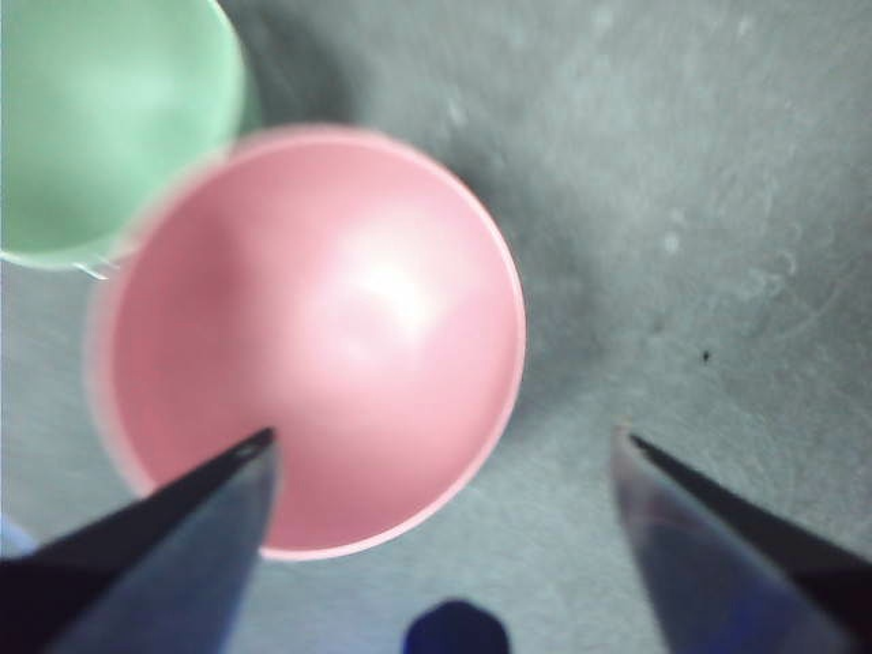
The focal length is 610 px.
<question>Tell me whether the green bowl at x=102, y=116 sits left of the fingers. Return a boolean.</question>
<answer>true</answer>
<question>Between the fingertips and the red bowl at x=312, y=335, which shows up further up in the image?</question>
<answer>the red bowl at x=312, y=335</answer>
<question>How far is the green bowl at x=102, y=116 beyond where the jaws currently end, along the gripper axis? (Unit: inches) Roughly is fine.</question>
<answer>9 in</answer>
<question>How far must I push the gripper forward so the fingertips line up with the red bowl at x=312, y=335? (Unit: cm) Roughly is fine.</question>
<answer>15 cm</answer>
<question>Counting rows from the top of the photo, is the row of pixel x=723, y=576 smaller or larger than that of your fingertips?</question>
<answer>larger</answer>
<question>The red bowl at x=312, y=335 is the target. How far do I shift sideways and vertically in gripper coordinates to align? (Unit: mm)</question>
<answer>left: 61 mm, then down: 35 mm</answer>
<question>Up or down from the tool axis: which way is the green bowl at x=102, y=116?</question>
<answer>up</answer>
